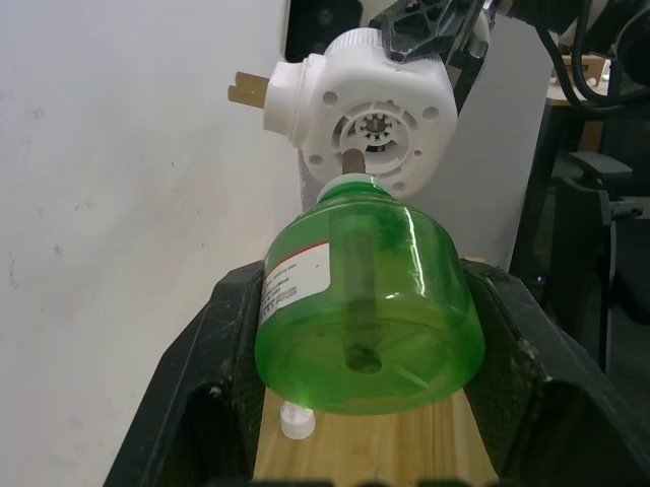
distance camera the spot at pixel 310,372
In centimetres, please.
It's 7.4 cm away.
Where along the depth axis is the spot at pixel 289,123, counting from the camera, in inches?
Around 5.4 in.
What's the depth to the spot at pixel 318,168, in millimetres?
The depth is 148 mm.
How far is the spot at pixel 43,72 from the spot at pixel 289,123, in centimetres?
Roughly 16.3 cm.
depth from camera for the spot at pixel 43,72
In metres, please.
About 0.210 m.
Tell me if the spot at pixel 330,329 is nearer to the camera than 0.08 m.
yes
